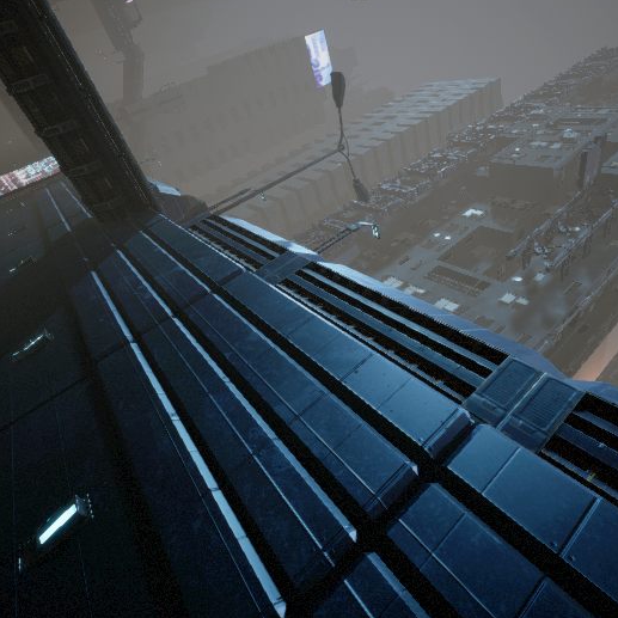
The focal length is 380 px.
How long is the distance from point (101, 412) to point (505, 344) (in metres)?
6.89

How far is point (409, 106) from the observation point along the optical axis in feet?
228

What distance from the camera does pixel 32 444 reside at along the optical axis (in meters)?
6.72

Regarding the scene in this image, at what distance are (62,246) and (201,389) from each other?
36.2ft

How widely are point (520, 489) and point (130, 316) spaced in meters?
7.95

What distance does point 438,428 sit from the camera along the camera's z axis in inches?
178

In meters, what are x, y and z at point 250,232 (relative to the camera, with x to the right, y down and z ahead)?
(-1.73, -2.32, 11.46)

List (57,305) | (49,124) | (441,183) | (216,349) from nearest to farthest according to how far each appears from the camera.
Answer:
(216,349) < (57,305) < (49,124) < (441,183)

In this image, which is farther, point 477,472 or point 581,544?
point 477,472

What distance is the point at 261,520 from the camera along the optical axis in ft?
14.2

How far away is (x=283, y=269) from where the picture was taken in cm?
920

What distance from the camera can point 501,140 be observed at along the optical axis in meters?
39.3

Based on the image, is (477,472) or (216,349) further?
(216,349)

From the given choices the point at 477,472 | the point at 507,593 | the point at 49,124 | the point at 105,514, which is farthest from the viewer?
the point at 49,124

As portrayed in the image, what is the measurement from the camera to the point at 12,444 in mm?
6872

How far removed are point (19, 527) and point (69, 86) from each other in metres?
12.2

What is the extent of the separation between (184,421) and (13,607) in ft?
8.69

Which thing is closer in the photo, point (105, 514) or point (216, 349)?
point (105, 514)

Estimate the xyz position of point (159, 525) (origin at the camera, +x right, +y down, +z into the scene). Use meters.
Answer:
(-1.74, 2.52, 4.66)

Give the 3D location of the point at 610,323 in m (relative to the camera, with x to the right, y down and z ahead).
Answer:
(23.64, 1.08, 29.09)

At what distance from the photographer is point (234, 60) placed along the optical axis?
69.8 m

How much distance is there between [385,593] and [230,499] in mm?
2167

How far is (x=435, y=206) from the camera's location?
3782cm
